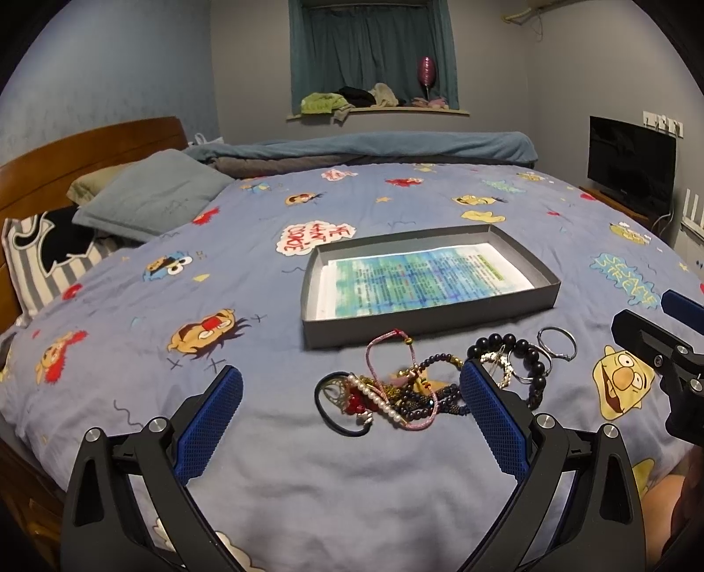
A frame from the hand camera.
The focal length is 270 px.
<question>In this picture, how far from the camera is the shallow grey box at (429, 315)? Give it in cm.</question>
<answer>About 24.9 centimeters from the camera.</answer>
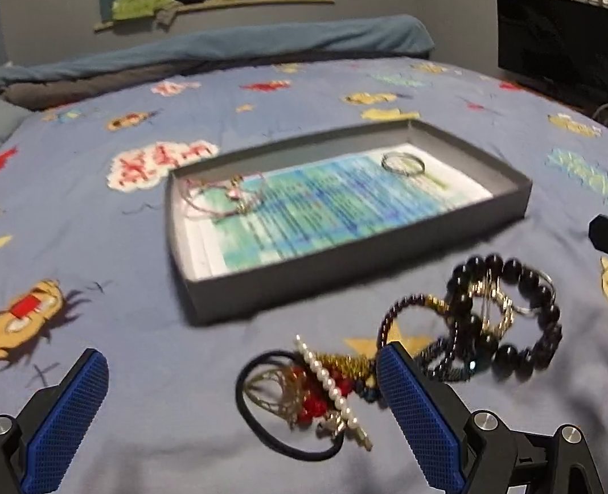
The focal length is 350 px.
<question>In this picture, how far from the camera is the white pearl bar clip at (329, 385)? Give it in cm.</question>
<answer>About 15.3 centimeters from the camera.</answer>
